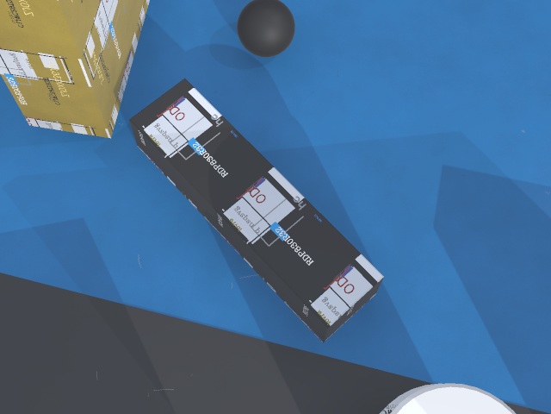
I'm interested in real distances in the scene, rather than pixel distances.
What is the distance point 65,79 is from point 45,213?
0.301 ft

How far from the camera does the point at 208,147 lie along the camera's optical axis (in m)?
0.47

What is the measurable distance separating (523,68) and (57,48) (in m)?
0.32

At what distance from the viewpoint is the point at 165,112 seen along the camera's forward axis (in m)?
0.48

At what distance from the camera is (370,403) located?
452mm

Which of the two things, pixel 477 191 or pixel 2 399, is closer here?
pixel 2 399

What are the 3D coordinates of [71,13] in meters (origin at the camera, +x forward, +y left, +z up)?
(0.404, 0.106, 0.101)

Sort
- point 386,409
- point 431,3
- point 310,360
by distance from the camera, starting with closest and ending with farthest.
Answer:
point 386,409, point 310,360, point 431,3

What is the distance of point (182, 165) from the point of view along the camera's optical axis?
1.540ft

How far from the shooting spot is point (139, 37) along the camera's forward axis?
21.52 inches

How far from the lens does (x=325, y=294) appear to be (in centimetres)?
43.9

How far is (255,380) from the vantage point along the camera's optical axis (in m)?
0.46

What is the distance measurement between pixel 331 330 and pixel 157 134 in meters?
0.16

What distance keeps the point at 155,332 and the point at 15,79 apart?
0.17 metres

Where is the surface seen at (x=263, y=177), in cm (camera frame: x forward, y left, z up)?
(46.7, 0.8, 1.8)

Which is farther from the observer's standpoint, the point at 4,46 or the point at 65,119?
the point at 65,119

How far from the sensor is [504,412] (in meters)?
0.34

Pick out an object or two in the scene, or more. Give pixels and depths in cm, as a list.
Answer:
- ball (266, 28): 51.0 cm
